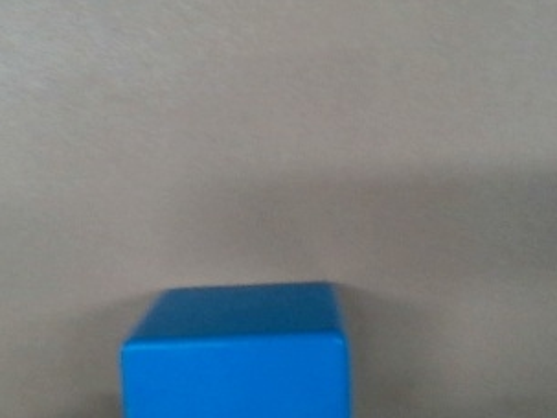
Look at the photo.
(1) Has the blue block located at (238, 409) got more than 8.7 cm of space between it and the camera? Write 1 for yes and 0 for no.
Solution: 1
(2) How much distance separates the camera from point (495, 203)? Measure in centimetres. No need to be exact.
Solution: 19 cm or so.
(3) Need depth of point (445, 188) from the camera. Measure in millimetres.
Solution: Estimated at 192 mm.
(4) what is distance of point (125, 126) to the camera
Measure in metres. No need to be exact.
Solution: Around 0.19 m.
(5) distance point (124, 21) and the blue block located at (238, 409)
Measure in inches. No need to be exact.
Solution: Just about 4 in.
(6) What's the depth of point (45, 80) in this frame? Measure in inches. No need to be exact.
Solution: 7 in or so.
